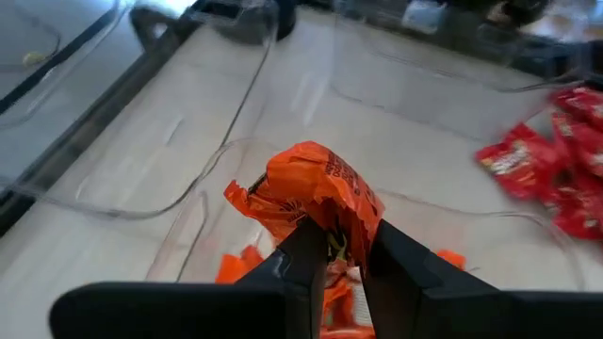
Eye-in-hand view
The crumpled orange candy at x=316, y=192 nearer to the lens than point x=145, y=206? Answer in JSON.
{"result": true}

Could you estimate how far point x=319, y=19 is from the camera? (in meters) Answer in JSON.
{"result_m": 0.477}

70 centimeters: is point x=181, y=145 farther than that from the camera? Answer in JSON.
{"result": false}

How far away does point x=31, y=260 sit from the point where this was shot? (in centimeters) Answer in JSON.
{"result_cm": 27.3}

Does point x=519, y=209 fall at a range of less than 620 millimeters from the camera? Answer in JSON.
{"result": true}

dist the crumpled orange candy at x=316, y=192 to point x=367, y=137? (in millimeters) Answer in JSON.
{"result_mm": 290}

